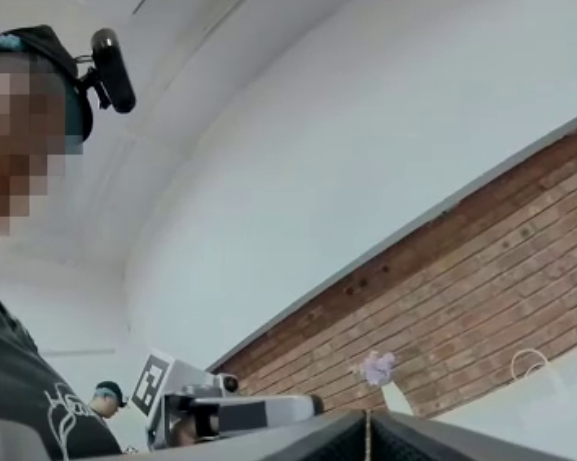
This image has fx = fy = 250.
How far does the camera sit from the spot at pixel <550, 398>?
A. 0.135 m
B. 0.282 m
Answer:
B.
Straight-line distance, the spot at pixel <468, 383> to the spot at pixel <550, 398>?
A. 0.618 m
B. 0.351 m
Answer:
B.
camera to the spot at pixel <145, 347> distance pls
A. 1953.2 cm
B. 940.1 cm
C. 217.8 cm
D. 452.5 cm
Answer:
C.
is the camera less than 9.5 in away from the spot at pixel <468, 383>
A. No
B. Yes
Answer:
A.
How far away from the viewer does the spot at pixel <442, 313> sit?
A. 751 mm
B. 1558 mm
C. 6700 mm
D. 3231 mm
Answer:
A.
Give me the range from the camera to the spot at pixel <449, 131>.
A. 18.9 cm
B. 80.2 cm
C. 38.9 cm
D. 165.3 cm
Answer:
B.
